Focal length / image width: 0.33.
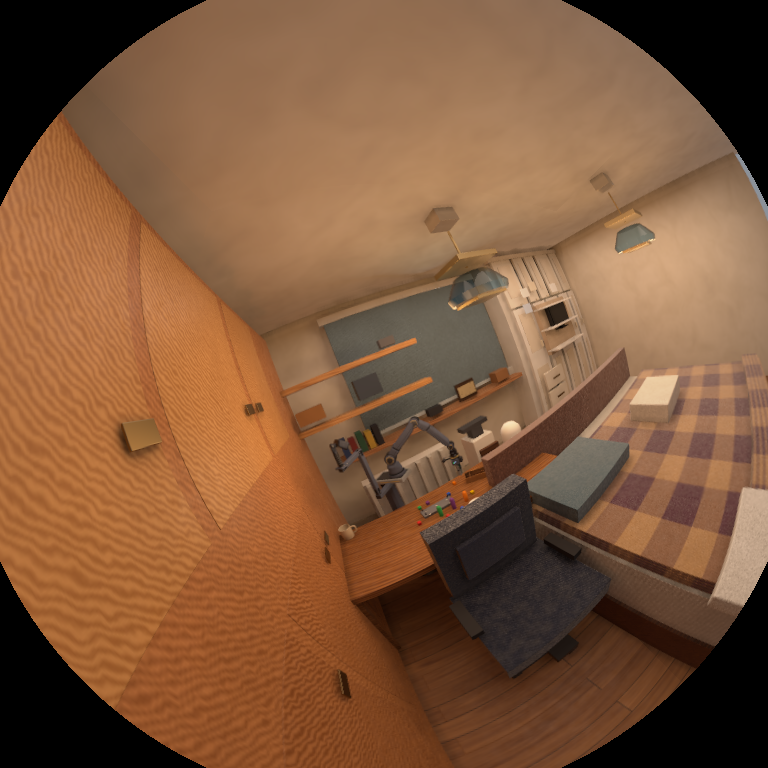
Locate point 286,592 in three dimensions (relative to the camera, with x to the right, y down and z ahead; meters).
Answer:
(-0.282, 0.602, 0.525)

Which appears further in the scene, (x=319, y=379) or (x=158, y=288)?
(x=319, y=379)

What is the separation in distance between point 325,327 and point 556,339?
10.395 ft

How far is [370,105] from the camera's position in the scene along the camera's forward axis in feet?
1.747

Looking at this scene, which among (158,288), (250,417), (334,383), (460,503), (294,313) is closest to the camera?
(158,288)

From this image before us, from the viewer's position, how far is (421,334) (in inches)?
119.11

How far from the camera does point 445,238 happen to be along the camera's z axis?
2111 millimetres

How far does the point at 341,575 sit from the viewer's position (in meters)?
1.123

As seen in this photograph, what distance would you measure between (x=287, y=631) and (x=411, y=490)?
2.306 metres

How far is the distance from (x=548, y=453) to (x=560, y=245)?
3.817 meters

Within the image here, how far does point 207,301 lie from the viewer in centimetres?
91.2

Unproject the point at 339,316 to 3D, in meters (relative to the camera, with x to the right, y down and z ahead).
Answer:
(-0.512, -0.776, 2.833)

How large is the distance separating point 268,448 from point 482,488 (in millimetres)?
1391

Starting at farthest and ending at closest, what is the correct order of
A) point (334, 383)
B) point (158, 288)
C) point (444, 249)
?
point (334, 383)
point (444, 249)
point (158, 288)

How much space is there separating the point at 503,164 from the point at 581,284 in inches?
134.41

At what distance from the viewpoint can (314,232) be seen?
1327 mm

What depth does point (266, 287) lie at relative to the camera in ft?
5.704

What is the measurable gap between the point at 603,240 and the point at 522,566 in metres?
4.381

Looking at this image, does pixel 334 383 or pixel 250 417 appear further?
pixel 334 383

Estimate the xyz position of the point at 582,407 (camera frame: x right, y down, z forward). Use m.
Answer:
(1.742, 0.206, 1.760)

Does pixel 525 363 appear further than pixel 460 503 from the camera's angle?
Yes

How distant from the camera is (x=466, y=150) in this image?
0.909 meters

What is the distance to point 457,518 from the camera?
1.006 m
